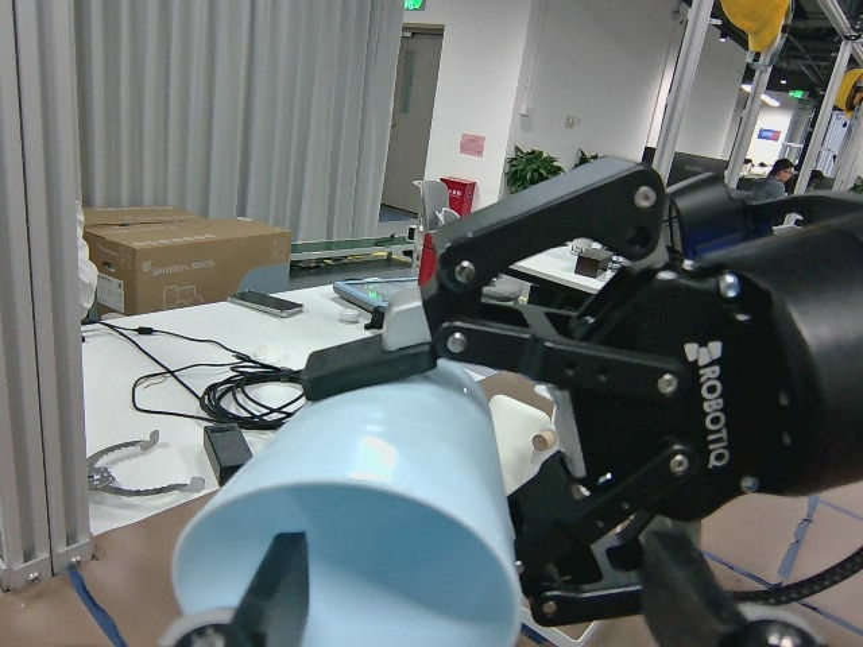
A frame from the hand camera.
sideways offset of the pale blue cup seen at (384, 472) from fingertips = left by 2.3 centimeters
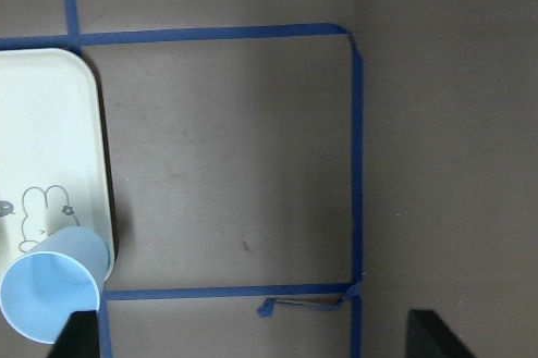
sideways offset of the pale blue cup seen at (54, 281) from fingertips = left by 16.2 centimeters
